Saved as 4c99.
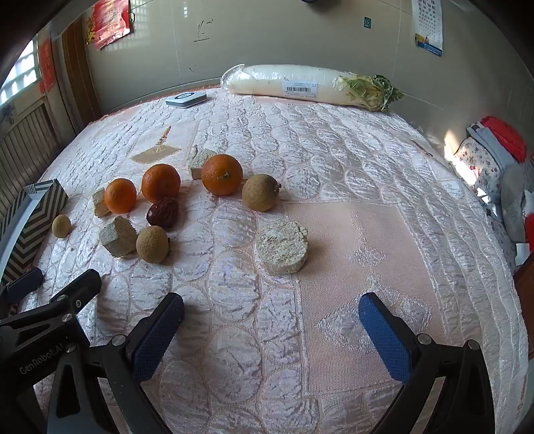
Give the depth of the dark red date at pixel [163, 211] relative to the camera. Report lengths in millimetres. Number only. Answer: 134
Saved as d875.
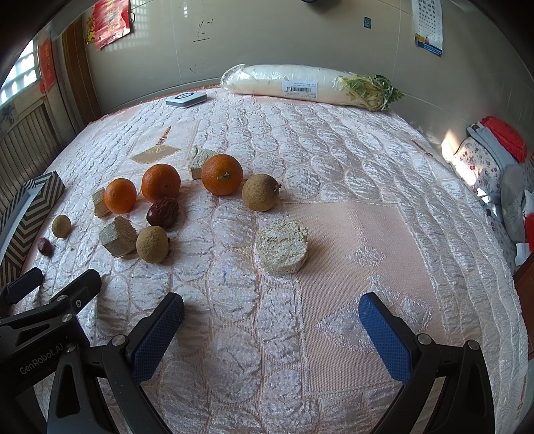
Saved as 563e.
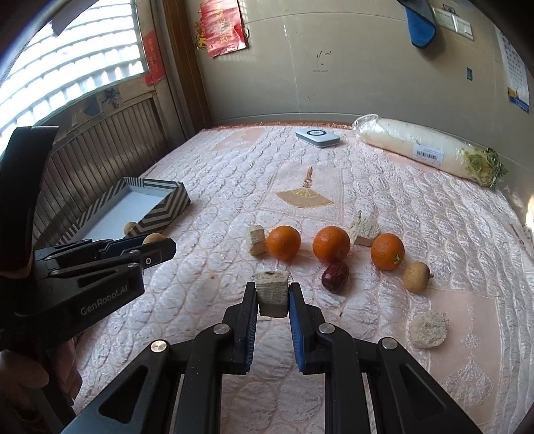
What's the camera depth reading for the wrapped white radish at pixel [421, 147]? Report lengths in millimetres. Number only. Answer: 261
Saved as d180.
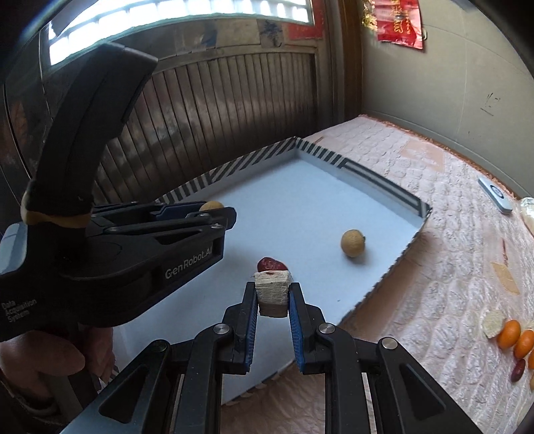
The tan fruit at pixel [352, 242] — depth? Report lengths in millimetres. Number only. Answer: 166
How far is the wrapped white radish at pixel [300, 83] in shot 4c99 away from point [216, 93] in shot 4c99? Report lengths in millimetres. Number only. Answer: 195
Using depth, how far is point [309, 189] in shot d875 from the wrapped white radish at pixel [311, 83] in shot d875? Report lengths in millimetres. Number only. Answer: 244
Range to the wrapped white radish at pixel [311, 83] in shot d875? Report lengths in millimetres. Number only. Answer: 270
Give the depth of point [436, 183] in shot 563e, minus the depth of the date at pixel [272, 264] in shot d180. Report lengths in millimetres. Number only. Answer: 77
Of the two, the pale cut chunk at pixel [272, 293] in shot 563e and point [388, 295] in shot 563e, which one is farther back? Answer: point [388, 295] in shot 563e
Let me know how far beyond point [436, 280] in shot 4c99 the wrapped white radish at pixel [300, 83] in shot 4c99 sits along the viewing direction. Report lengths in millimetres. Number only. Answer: 163
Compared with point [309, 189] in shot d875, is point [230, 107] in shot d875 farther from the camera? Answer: Yep.
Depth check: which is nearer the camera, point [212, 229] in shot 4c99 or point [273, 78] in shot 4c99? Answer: point [212, 229] in shot 4c99
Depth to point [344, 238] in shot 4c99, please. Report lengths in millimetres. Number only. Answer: 135
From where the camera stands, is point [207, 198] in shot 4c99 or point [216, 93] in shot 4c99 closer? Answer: point [207, 198] in shot 4c99
